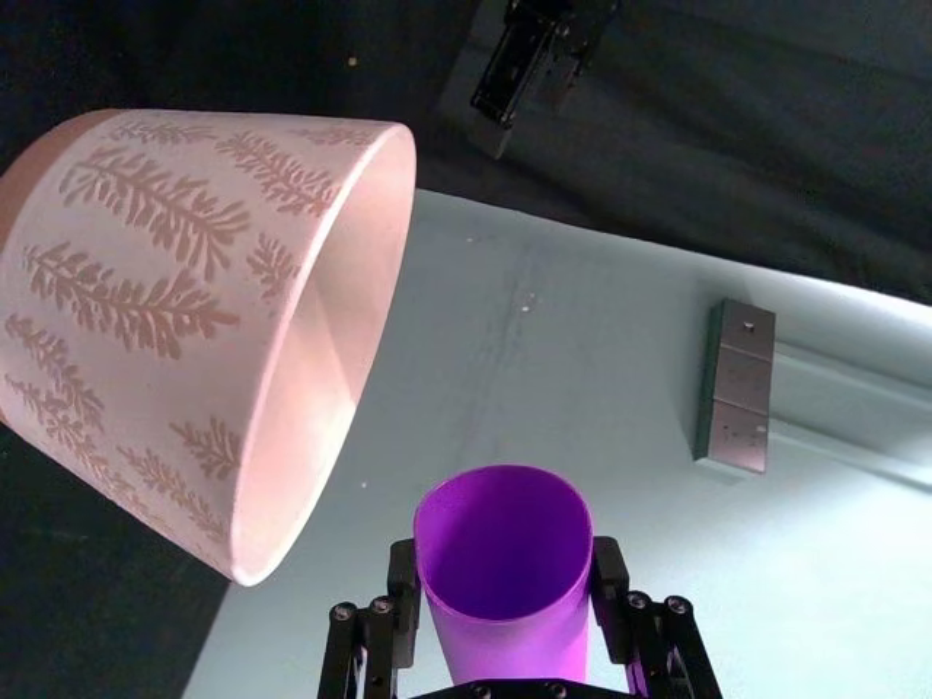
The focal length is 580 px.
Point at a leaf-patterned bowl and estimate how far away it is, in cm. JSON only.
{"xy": [174, 291], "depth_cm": 11.0}
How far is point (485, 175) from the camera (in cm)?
83.1
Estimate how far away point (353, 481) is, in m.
0.748
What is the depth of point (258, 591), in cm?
68.6
